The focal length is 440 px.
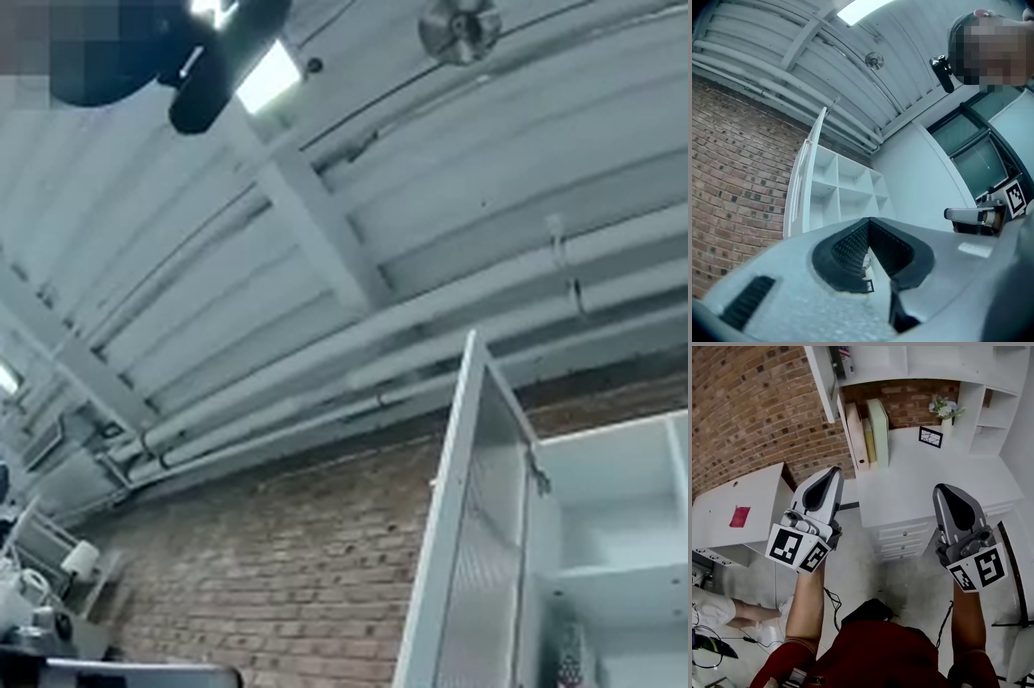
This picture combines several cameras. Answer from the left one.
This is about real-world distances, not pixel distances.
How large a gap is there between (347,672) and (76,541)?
1.93m

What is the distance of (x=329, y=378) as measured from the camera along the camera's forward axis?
1802 millimetres

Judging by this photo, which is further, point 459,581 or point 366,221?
point 366,221

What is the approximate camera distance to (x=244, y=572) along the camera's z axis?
1.59m

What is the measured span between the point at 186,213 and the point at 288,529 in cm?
140.9

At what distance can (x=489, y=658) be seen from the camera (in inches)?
16.49

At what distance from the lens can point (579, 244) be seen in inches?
46.21

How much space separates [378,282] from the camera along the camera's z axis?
182.8 centimetres

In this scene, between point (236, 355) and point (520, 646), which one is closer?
point (520, 646)

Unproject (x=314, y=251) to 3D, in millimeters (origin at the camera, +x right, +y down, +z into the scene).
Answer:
(-108, -340, 1691)

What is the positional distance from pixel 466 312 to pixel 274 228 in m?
0.89

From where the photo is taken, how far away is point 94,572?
2.20 m

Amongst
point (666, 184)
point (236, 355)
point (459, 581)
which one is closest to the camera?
point (459, 581)

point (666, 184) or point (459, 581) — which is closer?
point (459, 581)

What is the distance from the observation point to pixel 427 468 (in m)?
1.45

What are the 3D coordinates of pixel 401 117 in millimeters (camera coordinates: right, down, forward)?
(173, -790, 1537)

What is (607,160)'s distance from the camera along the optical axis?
1.35 m

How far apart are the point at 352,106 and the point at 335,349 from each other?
2.793 ft

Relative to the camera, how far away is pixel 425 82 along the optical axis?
143.7cm

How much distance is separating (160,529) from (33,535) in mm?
711

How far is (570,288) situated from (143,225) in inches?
72.03

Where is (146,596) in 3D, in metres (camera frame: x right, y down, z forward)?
(-1.057, 1.185, 1.935)

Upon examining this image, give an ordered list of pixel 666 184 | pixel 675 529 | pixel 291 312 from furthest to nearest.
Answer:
pixel 291 312, pixel 666 184, pixel 675 529
